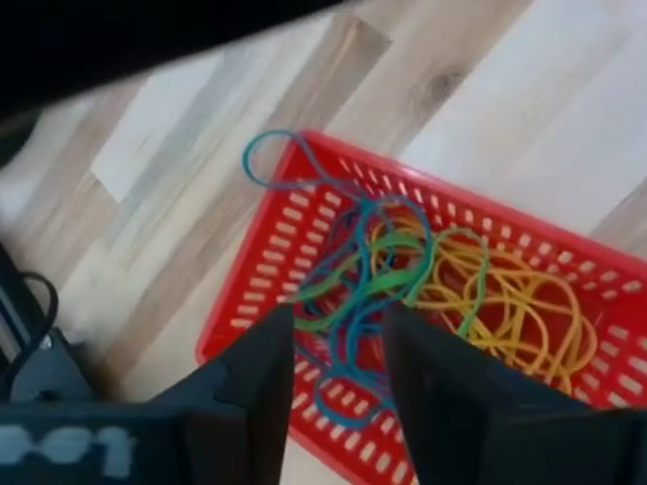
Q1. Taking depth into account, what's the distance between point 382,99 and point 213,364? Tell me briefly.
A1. approx 7.5 inches

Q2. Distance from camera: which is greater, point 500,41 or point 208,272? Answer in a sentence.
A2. Point 208,272, it's more distant.

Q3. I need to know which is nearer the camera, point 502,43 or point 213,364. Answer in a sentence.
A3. Pretty sure it's point 213,364.

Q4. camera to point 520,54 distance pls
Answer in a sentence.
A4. Its depth is about 8.1 inches.

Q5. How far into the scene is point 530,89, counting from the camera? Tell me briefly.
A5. Somewhere near 8.0 inches.

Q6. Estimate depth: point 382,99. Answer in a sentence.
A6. It's about 9.0 inches away.

